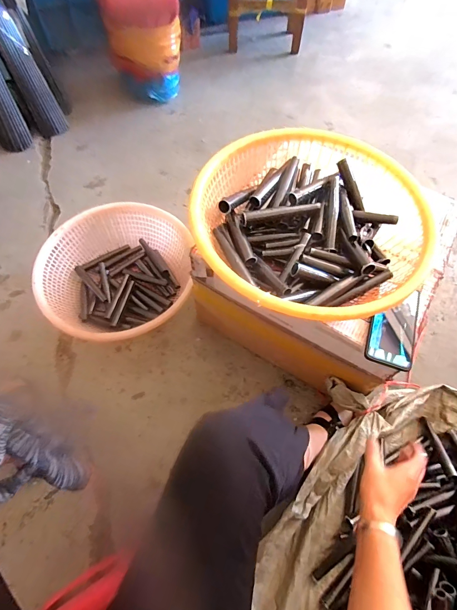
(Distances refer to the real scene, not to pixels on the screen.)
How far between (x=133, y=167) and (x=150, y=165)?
0.07 meters

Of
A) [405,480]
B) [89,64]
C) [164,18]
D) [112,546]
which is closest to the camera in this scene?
[405,480]

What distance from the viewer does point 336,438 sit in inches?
27.10

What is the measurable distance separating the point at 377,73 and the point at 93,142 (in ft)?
4.02

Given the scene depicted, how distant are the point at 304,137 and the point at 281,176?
0.299ft

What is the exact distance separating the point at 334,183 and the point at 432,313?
0.55 m

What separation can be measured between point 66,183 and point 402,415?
1226mm

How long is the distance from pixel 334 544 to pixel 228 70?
1.73 m

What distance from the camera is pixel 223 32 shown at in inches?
56.67

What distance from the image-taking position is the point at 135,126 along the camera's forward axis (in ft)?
4.19

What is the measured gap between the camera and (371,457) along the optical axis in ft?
1.61

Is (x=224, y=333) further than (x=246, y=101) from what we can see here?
No

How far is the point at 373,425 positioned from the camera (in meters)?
0.69

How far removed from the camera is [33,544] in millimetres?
667

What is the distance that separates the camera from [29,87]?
115.6 centimetres

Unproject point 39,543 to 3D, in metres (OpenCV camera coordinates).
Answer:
(-0.389, 0.490, 0.668)

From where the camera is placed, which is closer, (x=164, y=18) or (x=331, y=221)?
(x=331, y=221)

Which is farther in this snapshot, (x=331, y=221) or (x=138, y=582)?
(x=331, y=221)

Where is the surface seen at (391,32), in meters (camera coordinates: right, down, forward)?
(0.777, -1.300, 1.570)

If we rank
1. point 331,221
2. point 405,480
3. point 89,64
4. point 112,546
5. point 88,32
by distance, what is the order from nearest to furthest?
point 405,480, point 331,221, point 112,546, point 89,64, point 88,32

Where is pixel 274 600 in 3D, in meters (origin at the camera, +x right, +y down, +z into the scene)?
(0.087, 0.553, 0.595)

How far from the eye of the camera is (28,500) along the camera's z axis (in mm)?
694

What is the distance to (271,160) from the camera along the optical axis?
0.67 m
